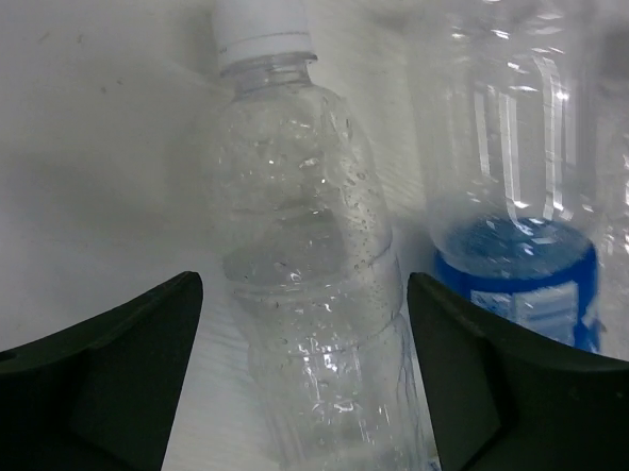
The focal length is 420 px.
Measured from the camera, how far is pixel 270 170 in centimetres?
16.2

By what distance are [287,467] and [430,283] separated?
13.8 cm

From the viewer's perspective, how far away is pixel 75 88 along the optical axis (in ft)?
0.501

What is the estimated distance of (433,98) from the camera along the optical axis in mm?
179

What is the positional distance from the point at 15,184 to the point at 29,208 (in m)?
0.010

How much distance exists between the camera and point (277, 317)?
0.580 feet

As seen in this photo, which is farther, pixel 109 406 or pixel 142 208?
pixel 142 208

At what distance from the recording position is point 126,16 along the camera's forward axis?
5.93 inches

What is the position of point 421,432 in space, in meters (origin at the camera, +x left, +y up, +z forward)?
(-0.057, -0.104, 0.218)

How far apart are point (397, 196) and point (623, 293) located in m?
0.130

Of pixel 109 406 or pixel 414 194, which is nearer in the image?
pixel 109 406

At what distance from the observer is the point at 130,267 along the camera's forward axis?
17.1cm

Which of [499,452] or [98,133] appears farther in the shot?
[98,133]

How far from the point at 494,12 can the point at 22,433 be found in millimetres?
209

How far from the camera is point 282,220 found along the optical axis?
16.6cm

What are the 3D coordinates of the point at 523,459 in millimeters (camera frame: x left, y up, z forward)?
(-35, -38, 69)

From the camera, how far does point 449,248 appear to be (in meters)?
0.170

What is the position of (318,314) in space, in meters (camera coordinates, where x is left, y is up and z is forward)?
(-0.002, -0.034, 0.178)

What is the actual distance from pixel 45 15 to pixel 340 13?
10.7 cm

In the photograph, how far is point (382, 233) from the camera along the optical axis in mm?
183

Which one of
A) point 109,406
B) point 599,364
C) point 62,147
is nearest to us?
point 599,364

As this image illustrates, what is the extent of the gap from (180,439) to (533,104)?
0.227 m

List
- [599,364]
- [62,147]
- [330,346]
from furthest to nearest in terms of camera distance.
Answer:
[330,346]
[62,147]
[599,364]
